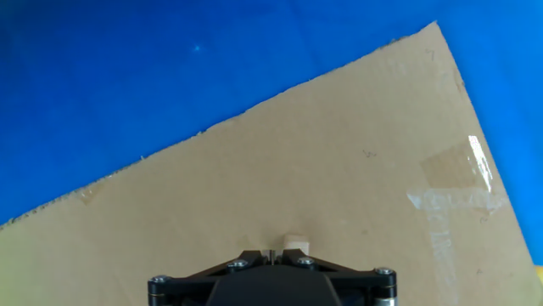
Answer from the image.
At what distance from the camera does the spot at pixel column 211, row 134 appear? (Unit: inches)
Around 12.9in.
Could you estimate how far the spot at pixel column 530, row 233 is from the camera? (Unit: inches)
The depth is 13.8in.
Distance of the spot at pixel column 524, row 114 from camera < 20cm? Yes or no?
no
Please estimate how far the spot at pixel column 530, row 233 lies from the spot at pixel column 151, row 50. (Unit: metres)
They're about 0.375m apart.
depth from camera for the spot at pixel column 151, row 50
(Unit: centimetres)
32.2cm from the camera.
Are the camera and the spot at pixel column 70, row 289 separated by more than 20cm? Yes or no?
yes
